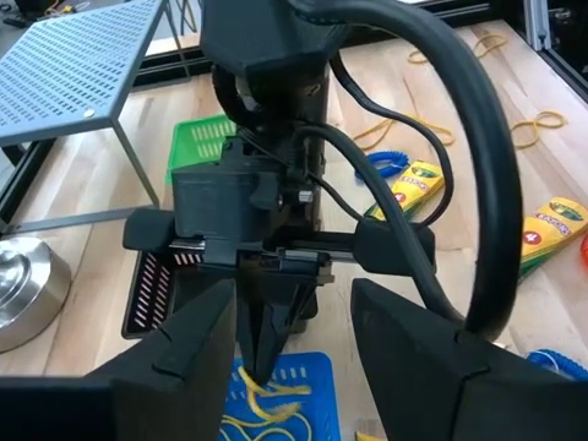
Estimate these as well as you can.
Query: Is the green tray near (200,134) located left or right of the gripper in the camera view?
Result: Left
Query: Is the green tray near (200,134) found to the left or right of the blue tray near (300,368) in this wrist-cam image?
Result: Left
Query: On the screen, to get to the blue tray near (300,368), which vertical direction does the green tray near (200,134) need to take?
Result: Down
Query: If the blue tray near (300,368) stays put, does the green tray near (200,134) need a nudge closer to the camera or farther from the camera to meet it?
Result: Closer
